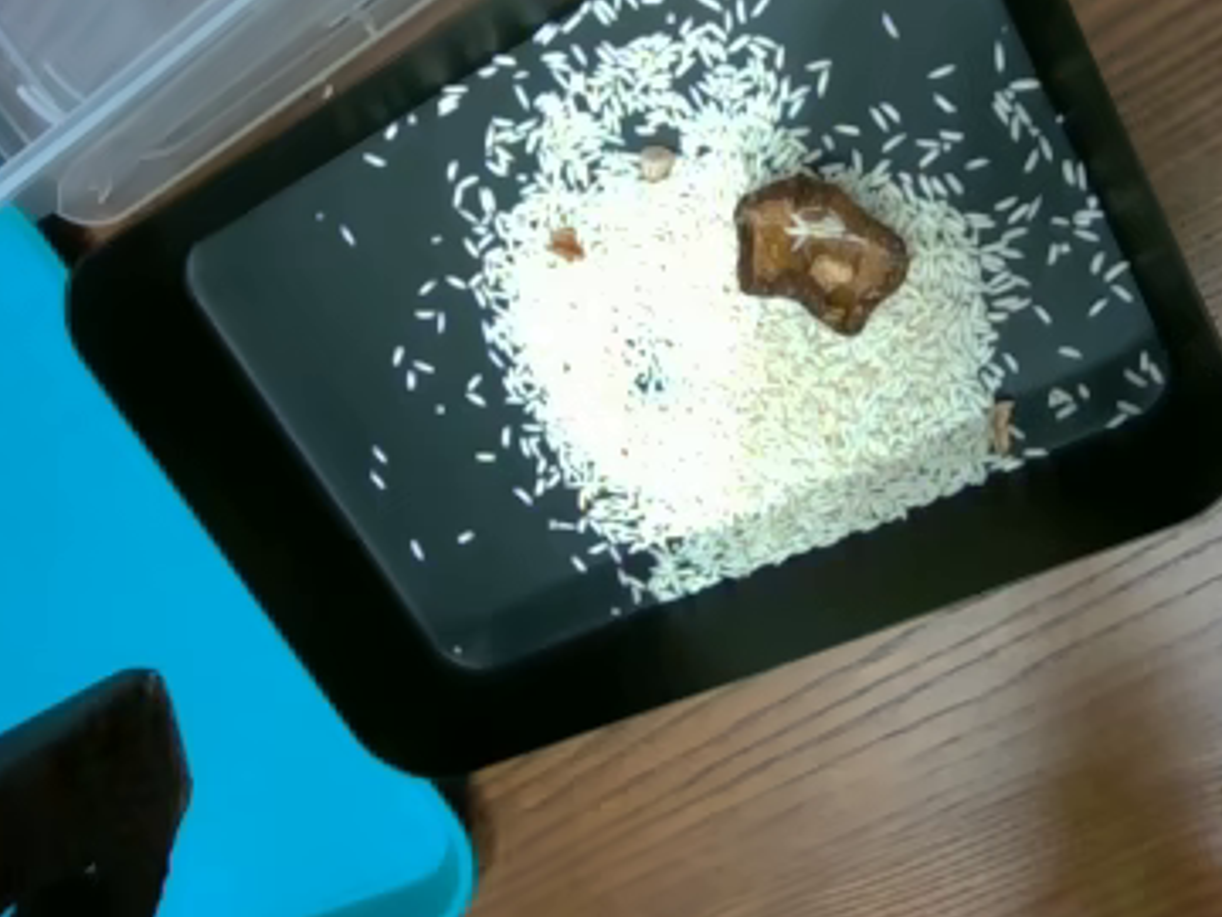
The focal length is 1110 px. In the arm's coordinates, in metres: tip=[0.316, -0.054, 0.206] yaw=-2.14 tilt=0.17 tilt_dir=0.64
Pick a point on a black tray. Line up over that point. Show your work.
Black tray: pixel (449, 708)
Going straight down, the gripper lands at: (831, 194)
Error right in the picture ≈ -0.115 m
Error up in the picture ≈ -0.177 m
Picture right, in the arm's axes = (cos(yaw), sin(yaw)) = (cos(-2.14), sin(-2.14)) = (-0.539, -0.842)
Picture up, in the arm's axes = (-sin(yaw), cos(yaw)) = (0.842, -0.539)
Move = error right × picture right + error up × picture up = -0.115 × (-0.539, -0.842) + (-0.177) × (0.842, -0.539) = (-0.087, 0.192) m
Goal = tip + move = (0.316, -0.054) + (-0.087, 0.192) = (0.229, 0.138) m
Length of the move = √((-0.087)² + 0.192²) = 0.211 m
Lined up before the move (within 0.02 m)? 0.211 ≥ 0.02, so no
